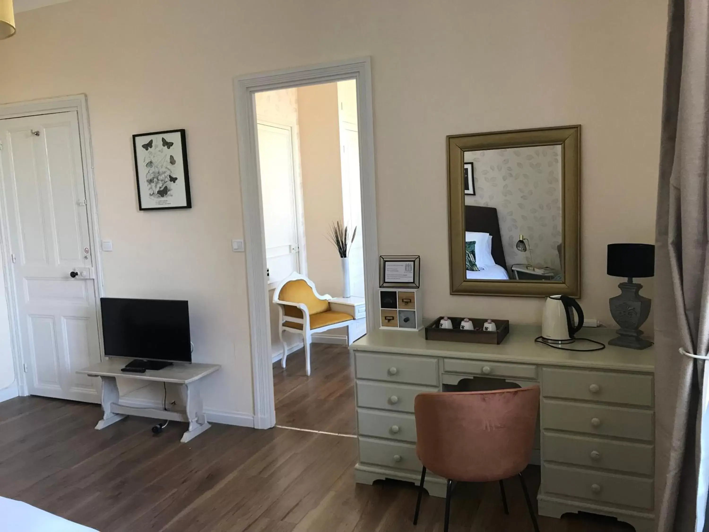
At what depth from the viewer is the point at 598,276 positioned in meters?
2.81

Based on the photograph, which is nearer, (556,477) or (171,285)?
(556,477)

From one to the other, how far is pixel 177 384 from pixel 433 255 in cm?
217

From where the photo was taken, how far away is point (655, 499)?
1995 millimetres

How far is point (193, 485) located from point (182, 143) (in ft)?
7.19

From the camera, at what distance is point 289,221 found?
5562 mm

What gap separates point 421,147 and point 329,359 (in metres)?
2.84

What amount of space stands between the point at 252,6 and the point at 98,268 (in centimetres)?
223

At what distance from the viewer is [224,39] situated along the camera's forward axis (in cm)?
351

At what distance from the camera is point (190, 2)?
3.57m

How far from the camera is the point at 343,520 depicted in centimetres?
262

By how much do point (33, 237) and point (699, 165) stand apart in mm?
4533

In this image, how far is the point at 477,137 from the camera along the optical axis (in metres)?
2.96

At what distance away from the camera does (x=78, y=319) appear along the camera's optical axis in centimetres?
427

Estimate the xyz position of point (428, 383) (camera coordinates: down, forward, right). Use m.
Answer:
(0.59, 2.72, 0.37)

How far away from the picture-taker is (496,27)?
2.87 metres

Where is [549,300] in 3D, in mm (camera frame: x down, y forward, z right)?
(173, 2705, 979)

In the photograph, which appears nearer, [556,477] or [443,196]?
[556,477]

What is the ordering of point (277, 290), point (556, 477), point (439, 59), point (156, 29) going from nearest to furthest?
point (556, 477)
point (439, 59)
point (156, 29)
point (277, 290)

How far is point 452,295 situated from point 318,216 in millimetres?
2890

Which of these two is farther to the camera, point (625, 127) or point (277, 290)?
point (277, 290)

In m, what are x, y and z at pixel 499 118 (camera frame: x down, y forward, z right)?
(-0.80, 2.92, 0.79)

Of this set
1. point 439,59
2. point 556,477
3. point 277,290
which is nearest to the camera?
point 556,477
